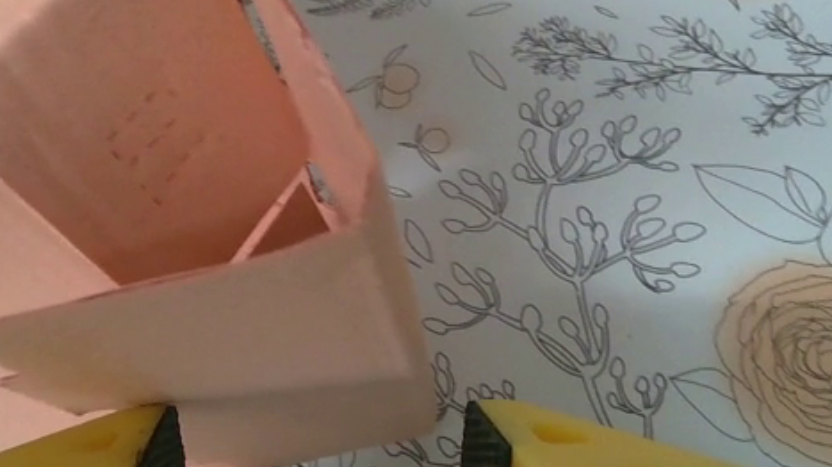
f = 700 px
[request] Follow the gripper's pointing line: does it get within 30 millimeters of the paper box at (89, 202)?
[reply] No.
